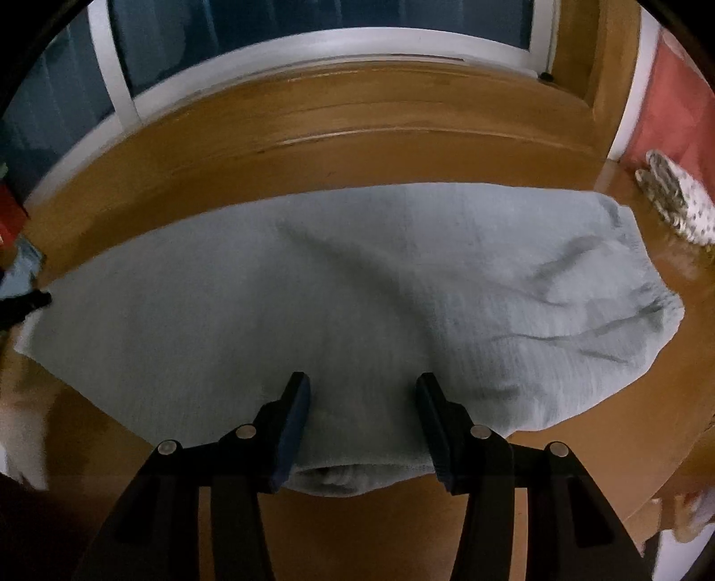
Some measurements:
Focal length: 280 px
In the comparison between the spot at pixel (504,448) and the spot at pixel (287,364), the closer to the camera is the spot at pixel (504,448).
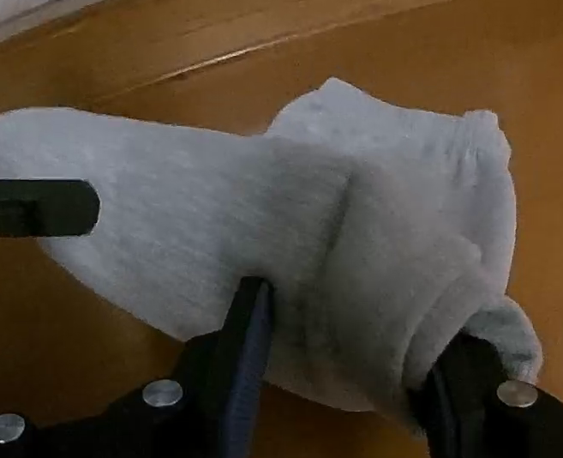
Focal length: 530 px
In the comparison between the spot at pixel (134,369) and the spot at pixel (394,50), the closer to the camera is the spot at pixel (134,369).
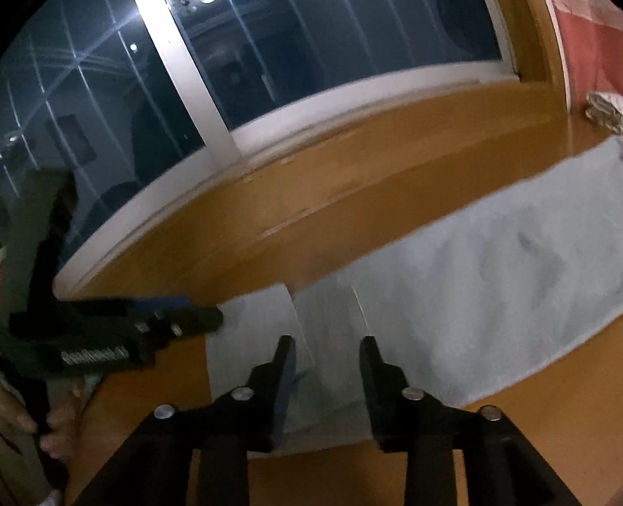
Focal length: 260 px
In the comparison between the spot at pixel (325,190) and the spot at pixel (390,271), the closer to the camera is the spot at pixel (390,271).
